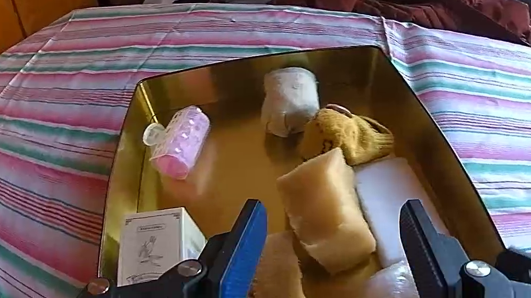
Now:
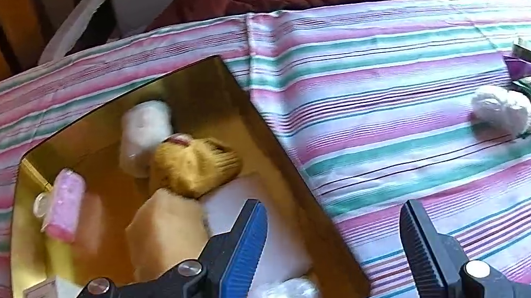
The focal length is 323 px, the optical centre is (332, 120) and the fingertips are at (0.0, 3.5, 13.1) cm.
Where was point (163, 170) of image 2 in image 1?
[328, 133]
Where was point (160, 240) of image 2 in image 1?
[334, 195]
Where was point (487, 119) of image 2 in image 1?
out of view
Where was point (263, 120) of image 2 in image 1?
[428, 115]
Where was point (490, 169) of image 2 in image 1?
out of view
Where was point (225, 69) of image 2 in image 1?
[386, 61]
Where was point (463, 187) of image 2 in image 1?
out of view
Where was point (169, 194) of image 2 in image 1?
[341, 156]
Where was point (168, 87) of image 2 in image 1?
[313, 61]
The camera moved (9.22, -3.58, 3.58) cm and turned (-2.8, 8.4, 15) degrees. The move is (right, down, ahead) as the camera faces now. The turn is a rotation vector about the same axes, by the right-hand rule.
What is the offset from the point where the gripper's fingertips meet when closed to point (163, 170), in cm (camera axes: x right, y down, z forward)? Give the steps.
Match in image 1: (328, 133)
Lens distortion: too large to triangulate
Estimated depth ≈ 22.6 cm
Right of the camera ≈ -13.2 cm
Down from the camera ≈ 3.9 cm
From the fingertips = (right, down, depth) - fingertips = (-13.2, 3.9, 22.6) - (0.0, 3.5, 13.1) = (-13.2, 0.4, 9.5) cm
Between the fingers? no
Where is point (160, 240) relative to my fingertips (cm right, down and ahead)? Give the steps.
Match in image 1: (334, 195)
Lens distortion: too large to triangulate
Estimated depth ≈ 17.3 cm
Right of the camera ≈ -10.9 cm
Down from the camera ≈ 7.6 cm
From the fingertips = (right, down, depth) - fingertips = (-10.9, 7.6, 17.3) - (0.0, 3.5, 13.1) = (-10.9, 4.1, 4.2) cm
Between the fingers? no
